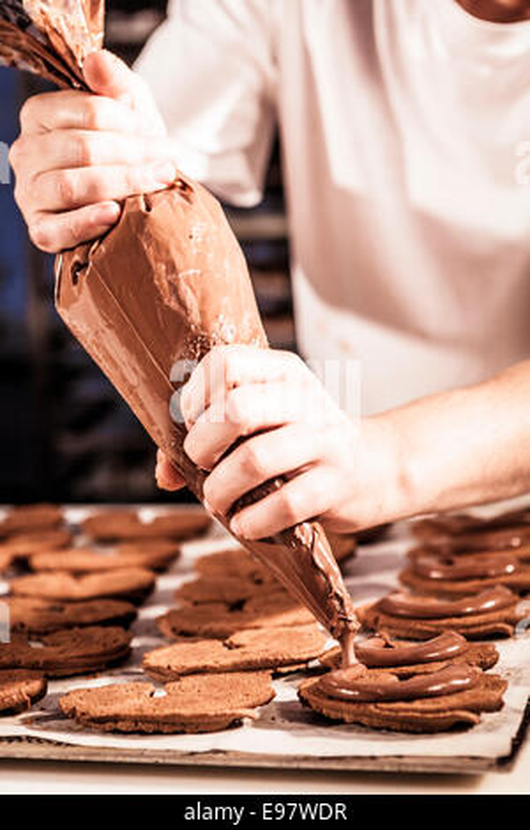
Q: Check the length of the round chocolate cookie at (174, 705).
A: 4.5 inches.
